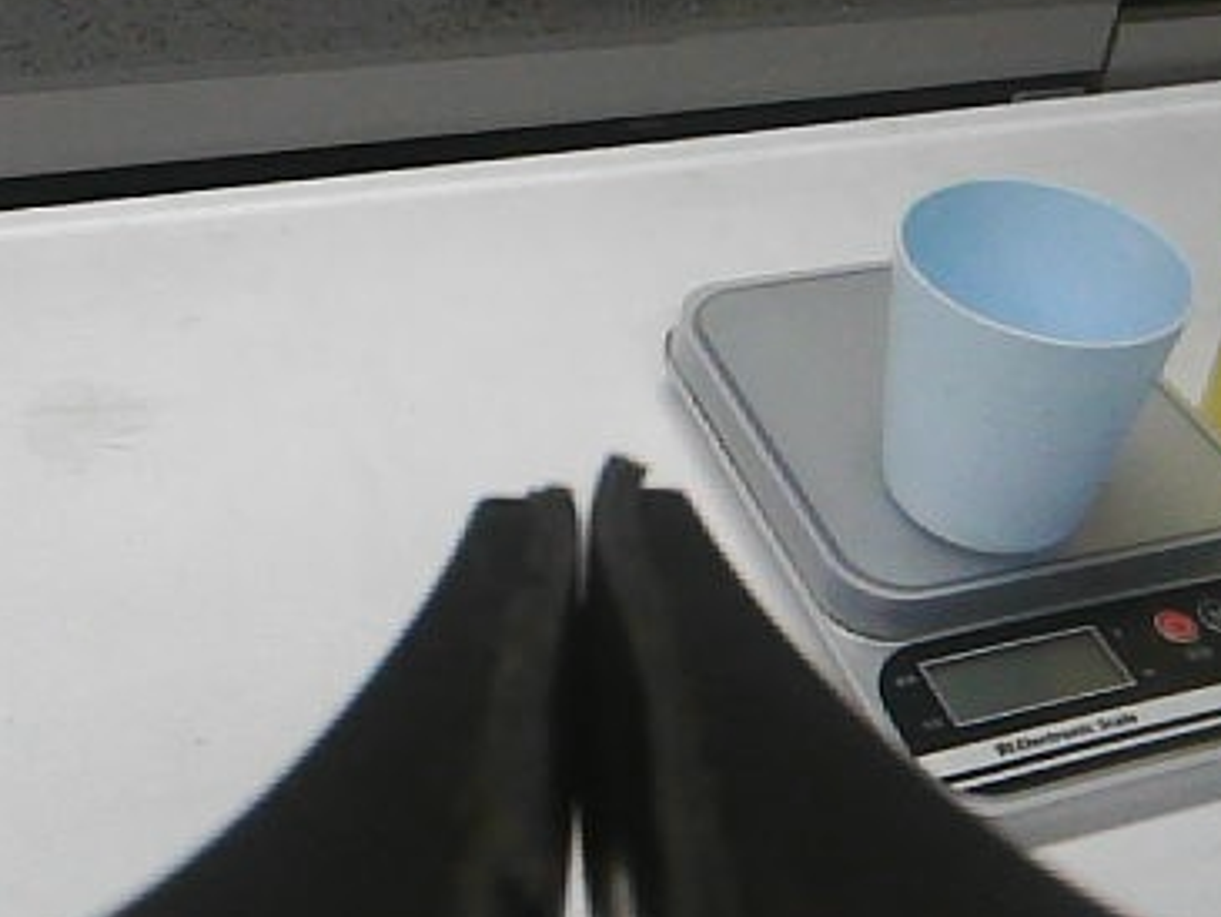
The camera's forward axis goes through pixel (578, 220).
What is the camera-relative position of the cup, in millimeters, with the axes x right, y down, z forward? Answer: [130, 23, 465]
